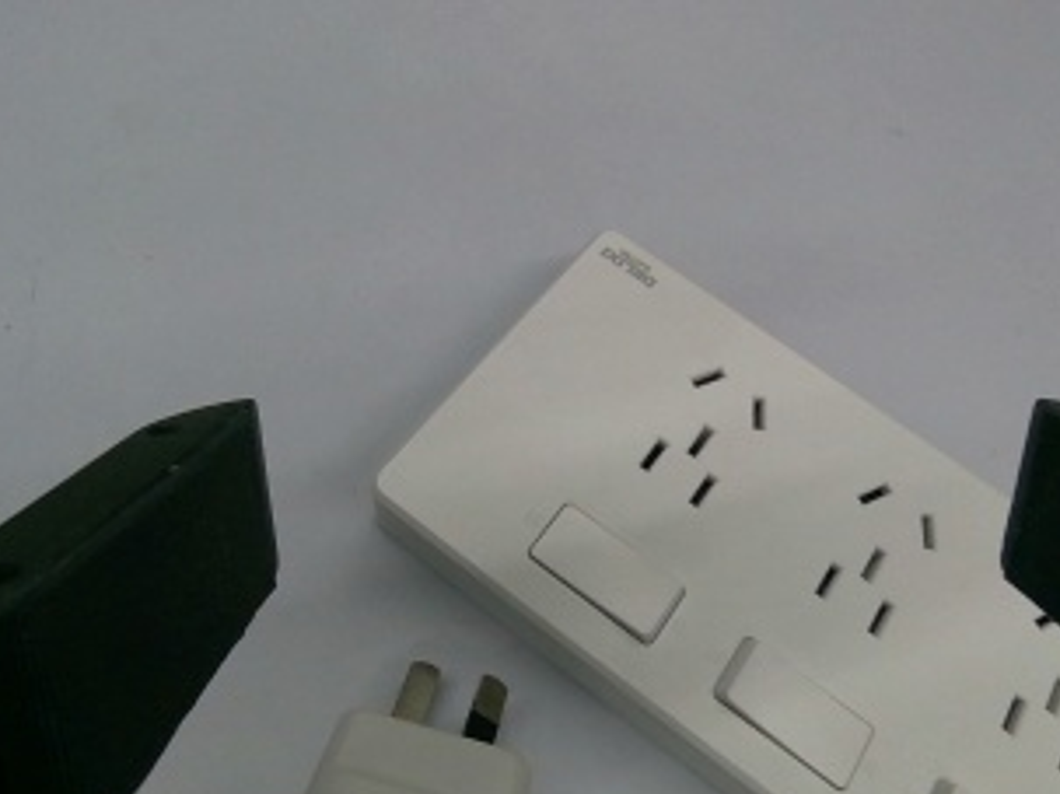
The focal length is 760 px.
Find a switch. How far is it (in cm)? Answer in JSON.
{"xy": [578, 550], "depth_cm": 14.9}
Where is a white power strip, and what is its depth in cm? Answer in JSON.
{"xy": [708, 529], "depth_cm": 15.5}
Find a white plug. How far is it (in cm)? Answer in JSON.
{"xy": [414, 781], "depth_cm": 12.1}
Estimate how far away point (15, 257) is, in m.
0.183
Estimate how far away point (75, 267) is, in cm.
18.4
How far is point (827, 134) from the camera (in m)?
0.238
